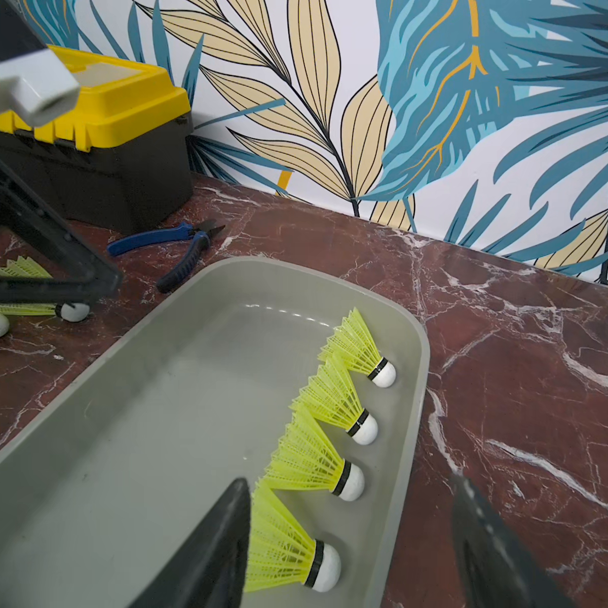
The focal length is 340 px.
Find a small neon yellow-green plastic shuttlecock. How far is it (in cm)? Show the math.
Location: (329, 395)
Edge pixels: (310, 377), (378, 427)
Span in the image = √((378 - 310)² + (427 - 377)²) = 84 px
Real span ≈ 7.6 cm
Distance from the camera = focal length × real span / span in the image = 340 × 7.6 / 84 = 30.8 cm
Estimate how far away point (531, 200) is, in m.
0.543
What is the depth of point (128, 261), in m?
0.461
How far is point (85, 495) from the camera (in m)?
0.265
